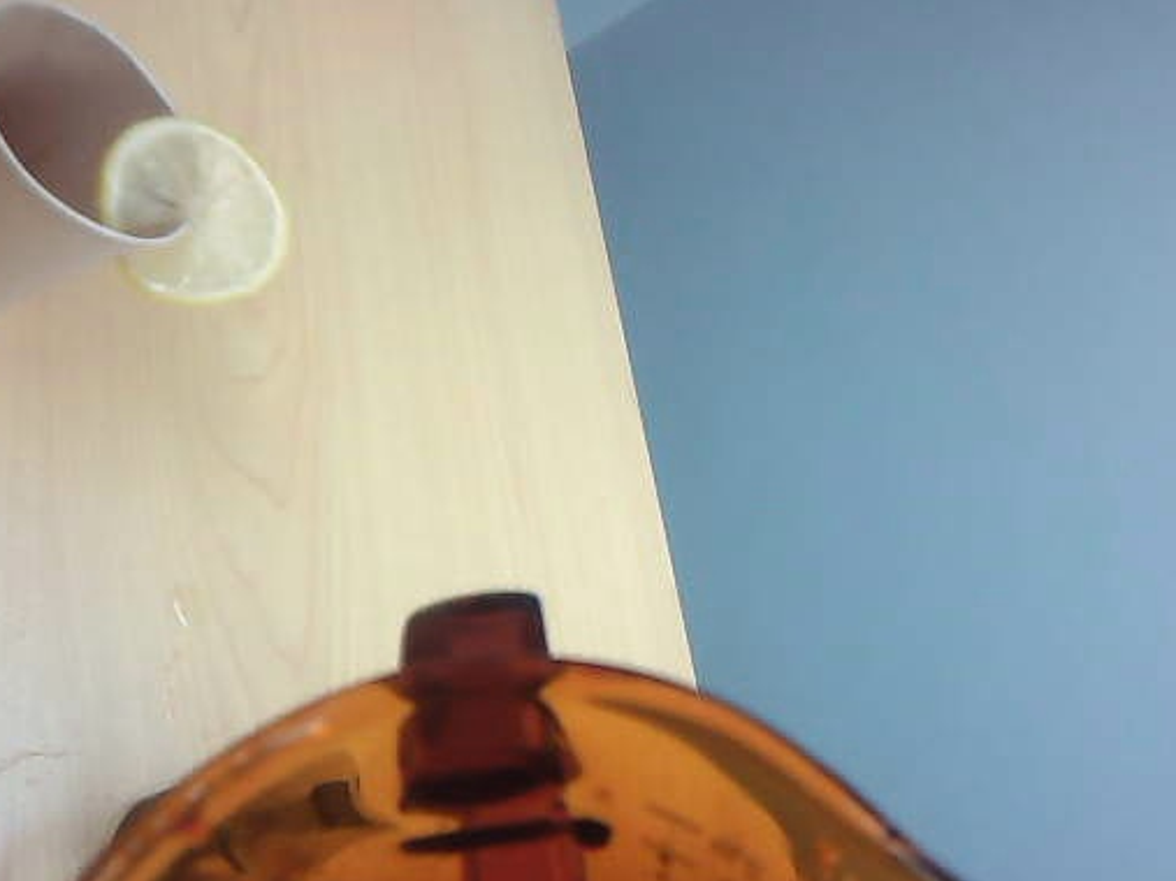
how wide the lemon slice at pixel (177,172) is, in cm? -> Looks like 5.7 cm.
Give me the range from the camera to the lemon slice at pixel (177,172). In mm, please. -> The camera is 323 mm from the lemon slice at pixel (177,172).
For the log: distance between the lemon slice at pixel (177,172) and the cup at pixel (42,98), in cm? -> Around 5.2 cm, point to point.
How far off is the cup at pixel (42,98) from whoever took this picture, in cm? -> Depth: 32.9 cm.
